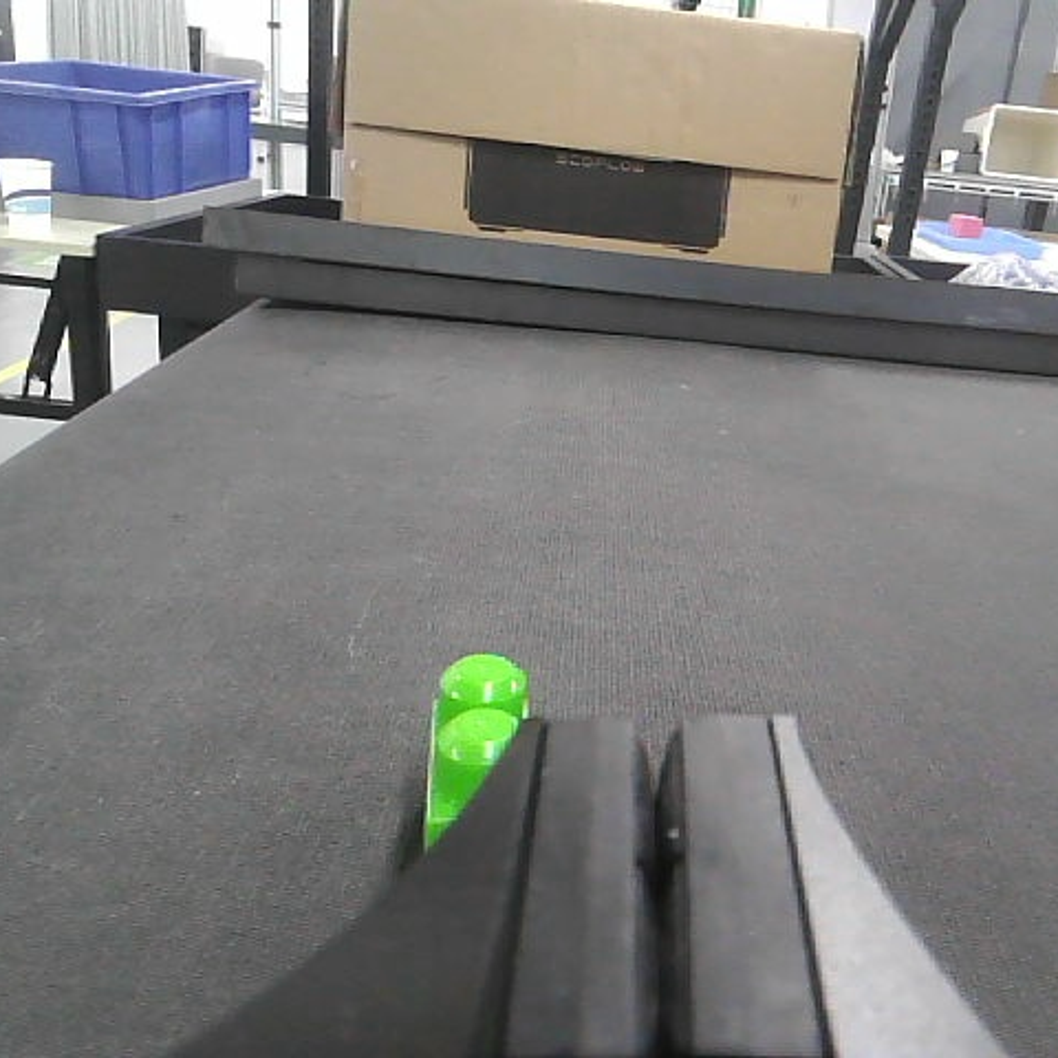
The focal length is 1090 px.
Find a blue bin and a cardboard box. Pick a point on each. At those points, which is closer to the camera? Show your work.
Blue bin: at (100, 126), depth: about 147.5 cm
Cardboard box: at (596, 133), depth: about 98.4 cm
Compare the depths: 98.4 < 147.5
Closer to the camera: cardboard box
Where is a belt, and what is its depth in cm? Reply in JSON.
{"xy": [836, 549], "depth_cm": 60.0}
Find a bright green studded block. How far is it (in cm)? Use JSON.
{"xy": [470, 739], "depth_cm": 31.7}
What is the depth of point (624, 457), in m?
0.71
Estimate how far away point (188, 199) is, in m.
1.60
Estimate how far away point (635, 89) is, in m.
0.98
